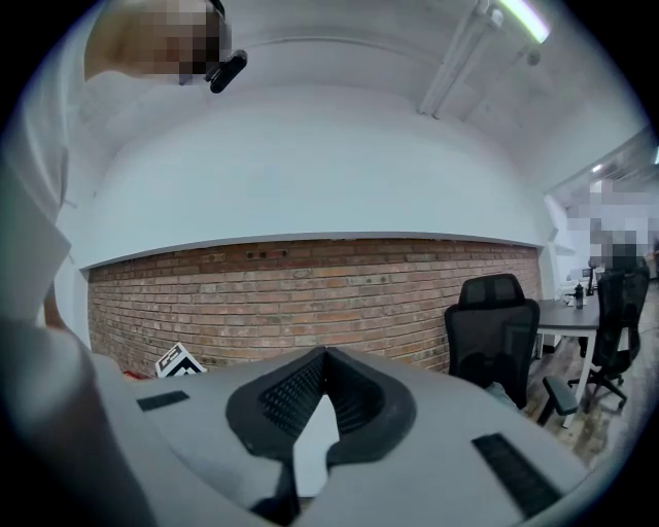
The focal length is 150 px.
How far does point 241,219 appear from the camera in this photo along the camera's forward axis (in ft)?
2.220

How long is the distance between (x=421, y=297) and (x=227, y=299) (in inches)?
42.57

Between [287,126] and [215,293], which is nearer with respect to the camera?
[215,293]

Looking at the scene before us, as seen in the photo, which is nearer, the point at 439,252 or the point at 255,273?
the point at 255,273

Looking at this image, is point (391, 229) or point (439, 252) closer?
point (391, 229)

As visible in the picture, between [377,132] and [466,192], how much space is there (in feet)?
2.539

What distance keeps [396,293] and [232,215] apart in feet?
3.123

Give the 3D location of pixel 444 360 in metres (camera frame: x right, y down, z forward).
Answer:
(0.716, 0.600, 0.761)

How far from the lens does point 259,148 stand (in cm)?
75.7

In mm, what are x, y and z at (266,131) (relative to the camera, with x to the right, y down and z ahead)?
(-419, -878, 786)

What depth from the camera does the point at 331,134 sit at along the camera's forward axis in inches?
32.28

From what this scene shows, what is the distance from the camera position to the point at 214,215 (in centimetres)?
66.7

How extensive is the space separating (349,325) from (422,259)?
0.583m

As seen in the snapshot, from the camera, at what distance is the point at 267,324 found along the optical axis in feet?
2.387

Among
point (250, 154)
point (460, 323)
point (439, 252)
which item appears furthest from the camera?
point (439, 252)

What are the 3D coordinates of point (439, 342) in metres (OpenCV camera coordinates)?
(0.662, 0.467, 0.780)

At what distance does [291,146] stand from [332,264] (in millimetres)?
737

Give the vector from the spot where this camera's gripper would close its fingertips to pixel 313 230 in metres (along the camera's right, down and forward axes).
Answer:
(-0.070, -0.216, 0.592)

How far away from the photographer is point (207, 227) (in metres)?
0.653

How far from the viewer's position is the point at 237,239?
67.9 cm

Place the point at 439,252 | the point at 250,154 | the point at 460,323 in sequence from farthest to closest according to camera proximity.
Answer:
the point at 439,252 → the point at 250,154 → the point at 460,323

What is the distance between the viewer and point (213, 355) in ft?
2.172

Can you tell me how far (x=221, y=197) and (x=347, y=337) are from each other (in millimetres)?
985

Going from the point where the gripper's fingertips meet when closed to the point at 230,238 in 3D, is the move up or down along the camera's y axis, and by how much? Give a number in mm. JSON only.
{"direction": "up", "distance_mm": 183}

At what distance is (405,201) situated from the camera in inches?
30.46

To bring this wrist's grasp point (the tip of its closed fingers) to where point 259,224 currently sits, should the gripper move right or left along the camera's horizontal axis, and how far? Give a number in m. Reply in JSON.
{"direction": "left", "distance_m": 0.323}

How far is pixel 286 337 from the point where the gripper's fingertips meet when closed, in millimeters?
722
